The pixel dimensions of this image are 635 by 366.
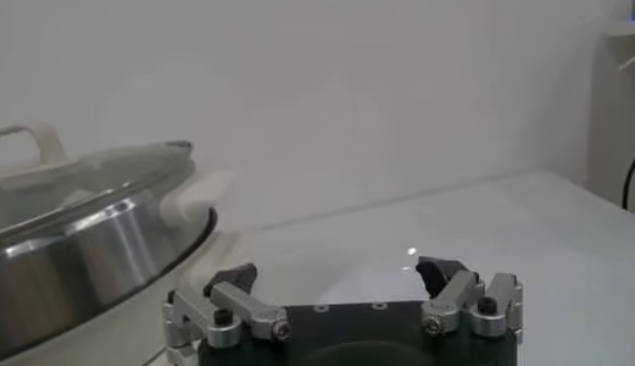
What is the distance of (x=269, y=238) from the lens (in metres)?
0.703

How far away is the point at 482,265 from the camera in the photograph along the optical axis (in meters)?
0.467

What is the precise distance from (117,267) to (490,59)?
24.54 inches

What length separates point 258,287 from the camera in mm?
546

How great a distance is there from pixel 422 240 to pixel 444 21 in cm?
35.0

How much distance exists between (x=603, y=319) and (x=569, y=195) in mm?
292

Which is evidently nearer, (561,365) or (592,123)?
(561,365)

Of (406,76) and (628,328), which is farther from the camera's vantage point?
(406,76)

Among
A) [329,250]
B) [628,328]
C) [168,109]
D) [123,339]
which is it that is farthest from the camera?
[168,109]

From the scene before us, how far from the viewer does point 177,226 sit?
323 millimetres

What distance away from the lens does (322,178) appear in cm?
71.8

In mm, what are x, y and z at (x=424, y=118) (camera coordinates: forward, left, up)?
(686, -183, 110)

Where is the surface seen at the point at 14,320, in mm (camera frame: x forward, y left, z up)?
(263, 201, -90)

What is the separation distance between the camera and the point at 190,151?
1.235 feet

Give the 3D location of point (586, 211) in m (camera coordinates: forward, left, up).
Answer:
(0.535, -0.360, -0.038)

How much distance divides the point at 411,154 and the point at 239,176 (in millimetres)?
306

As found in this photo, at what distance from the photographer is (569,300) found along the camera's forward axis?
0.379 metres

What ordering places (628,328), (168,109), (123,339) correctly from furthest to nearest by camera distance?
(168,109), (628,328), (123,339)

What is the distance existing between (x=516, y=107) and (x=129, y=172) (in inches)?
24.40

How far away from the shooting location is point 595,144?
0.705m

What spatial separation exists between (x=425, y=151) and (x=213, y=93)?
37.8 cm

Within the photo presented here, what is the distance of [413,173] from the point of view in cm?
71.7
